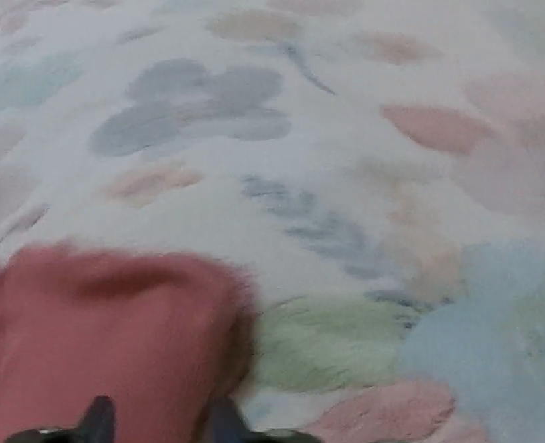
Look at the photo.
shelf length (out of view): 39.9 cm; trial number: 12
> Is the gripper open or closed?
It looks open
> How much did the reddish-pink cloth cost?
The photo doesn't show what the reddish-pink cloth cost, so I can't tell.
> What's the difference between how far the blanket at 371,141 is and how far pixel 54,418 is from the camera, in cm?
17.5 centimetres
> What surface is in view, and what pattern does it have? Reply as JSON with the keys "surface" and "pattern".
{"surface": "pale fabric, like bedding", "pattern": "flowers and leaves in soft colours"}
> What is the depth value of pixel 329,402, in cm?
21.3 centimetres
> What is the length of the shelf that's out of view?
39.9 cm
